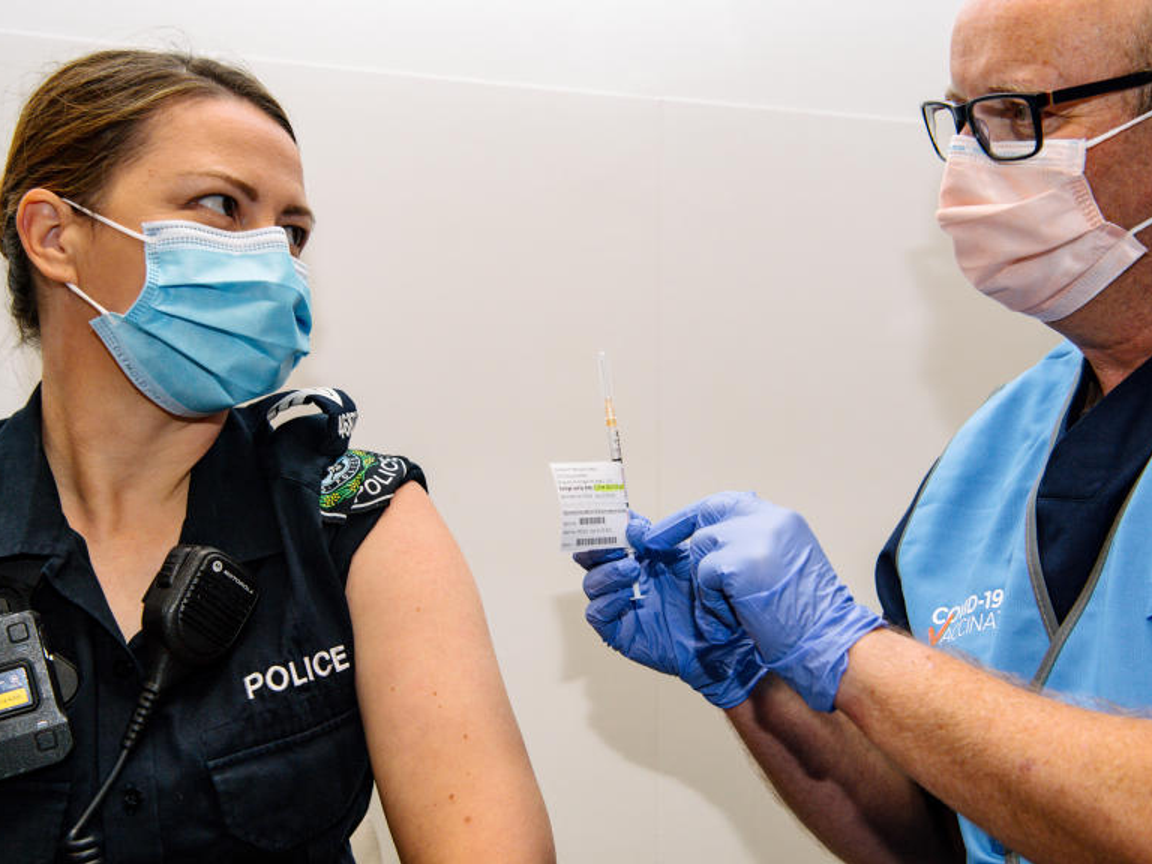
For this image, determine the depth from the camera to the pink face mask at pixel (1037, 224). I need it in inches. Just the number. 33.4
